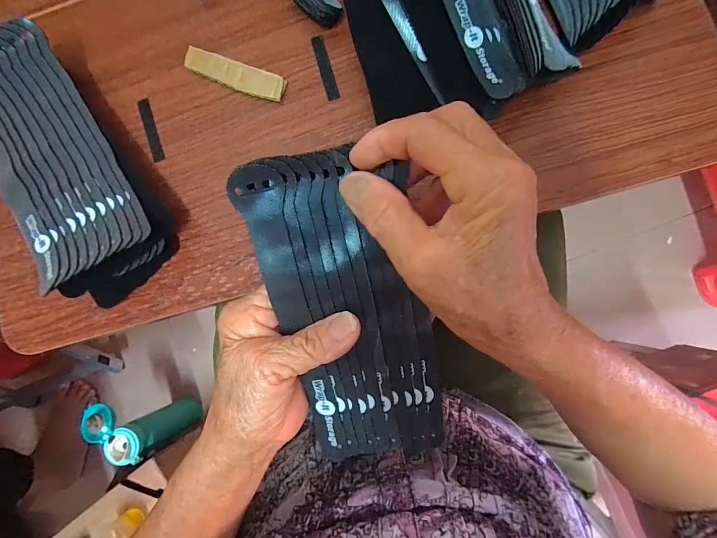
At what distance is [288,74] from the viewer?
0.284m

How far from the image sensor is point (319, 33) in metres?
0.285

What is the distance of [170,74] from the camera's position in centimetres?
29.5

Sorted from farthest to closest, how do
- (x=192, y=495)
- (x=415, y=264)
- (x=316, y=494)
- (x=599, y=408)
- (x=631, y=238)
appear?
(x=631, y=238), (x=316, y=494), (x=192, y=495), (x=599, y=408), (x=415, y=264)

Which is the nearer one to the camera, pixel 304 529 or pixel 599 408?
pixel 599 408

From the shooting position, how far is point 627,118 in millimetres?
256

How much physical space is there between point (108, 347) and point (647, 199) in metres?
1.207

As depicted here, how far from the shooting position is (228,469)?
8.03 inches

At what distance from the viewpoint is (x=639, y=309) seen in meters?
0.761

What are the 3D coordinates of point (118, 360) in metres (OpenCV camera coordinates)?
(-0.555, 0.212, 0.831)

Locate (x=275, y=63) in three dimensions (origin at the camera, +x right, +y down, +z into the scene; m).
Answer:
(-0.067, -0.165, 0.288)

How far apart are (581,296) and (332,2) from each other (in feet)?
2.710

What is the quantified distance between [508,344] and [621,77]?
23.7cm

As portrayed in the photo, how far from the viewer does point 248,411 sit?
188 millimetres

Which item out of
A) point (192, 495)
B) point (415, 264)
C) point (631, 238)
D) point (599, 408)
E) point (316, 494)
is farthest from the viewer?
point (631, 238)

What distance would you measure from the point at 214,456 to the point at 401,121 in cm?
19.9

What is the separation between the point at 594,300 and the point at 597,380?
77.8 centimetres

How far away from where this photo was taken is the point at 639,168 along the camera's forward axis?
25.4cm

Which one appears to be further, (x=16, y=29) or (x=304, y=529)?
(x=16, y=29)

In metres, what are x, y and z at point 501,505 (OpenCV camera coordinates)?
(0.090, 0.149, 0.225)

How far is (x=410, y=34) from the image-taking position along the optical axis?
245 mm

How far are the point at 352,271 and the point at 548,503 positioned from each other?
253 millimetres

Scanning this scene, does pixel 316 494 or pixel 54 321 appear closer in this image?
pixel 316 494
